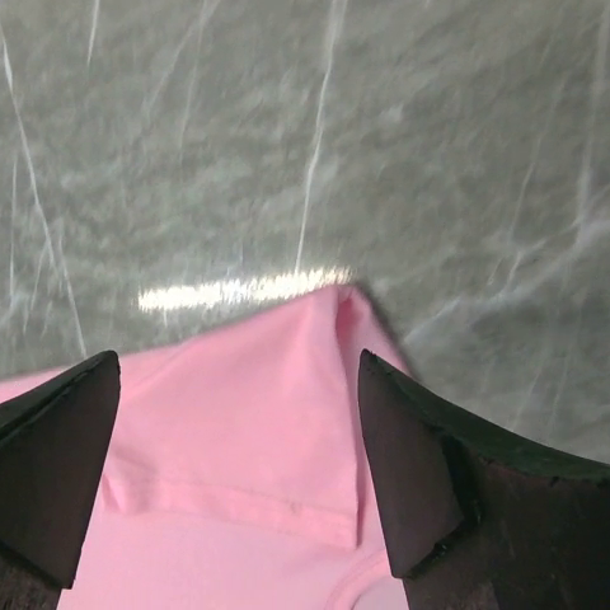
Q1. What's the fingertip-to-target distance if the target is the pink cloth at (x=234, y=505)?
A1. 156 mm

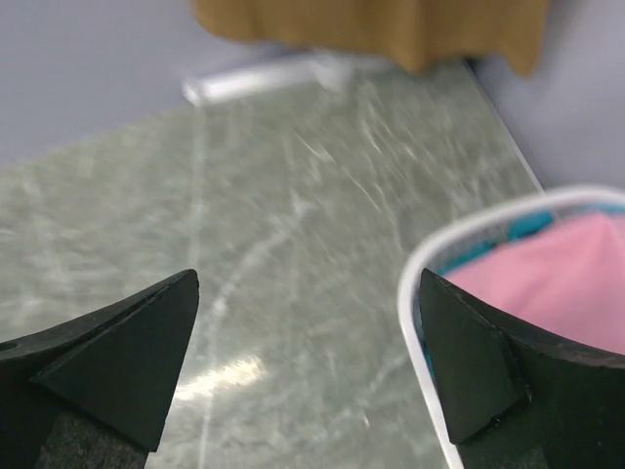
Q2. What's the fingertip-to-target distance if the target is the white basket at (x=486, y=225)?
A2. 227 mm

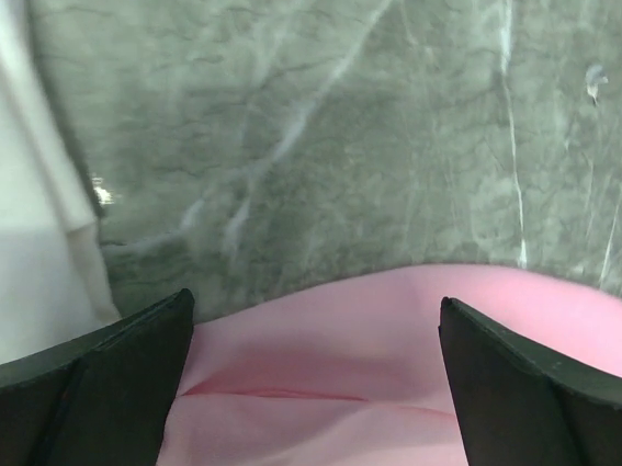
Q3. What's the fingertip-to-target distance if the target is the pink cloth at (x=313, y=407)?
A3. 51 mm

